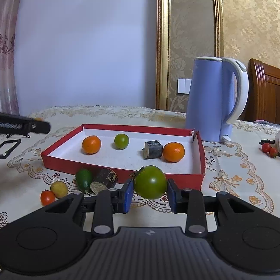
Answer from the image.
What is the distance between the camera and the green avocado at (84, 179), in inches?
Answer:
9.2
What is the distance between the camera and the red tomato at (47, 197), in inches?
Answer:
7.6
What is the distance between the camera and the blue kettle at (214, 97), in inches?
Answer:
15.0
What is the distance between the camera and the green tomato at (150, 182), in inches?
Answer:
5.1
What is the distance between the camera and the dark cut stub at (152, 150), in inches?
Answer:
12.5
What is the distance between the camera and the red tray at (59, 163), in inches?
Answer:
10.6
